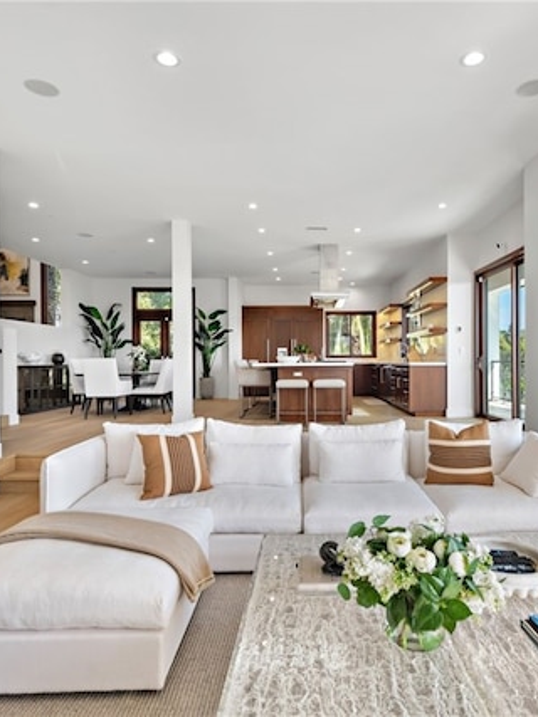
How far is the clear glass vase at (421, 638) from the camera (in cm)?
132.2
